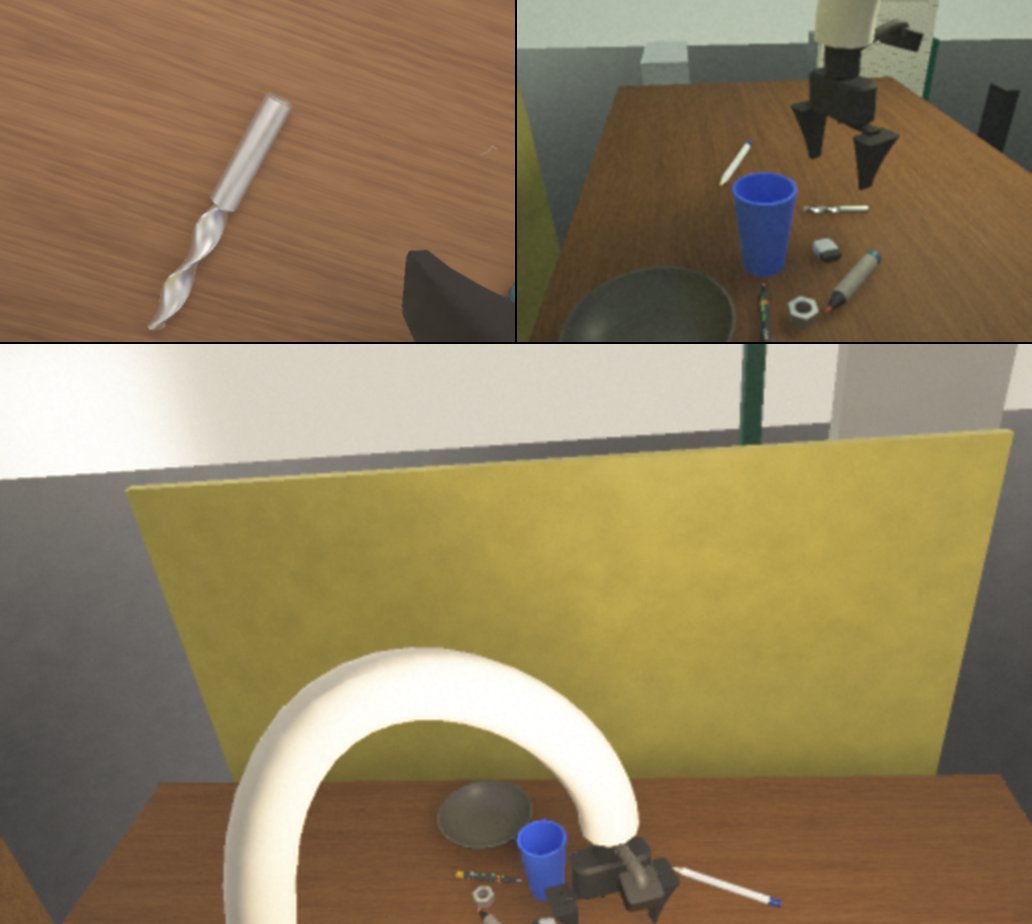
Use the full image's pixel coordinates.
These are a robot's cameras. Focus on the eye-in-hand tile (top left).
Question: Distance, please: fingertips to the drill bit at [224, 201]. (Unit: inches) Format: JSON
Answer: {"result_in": 1.9}

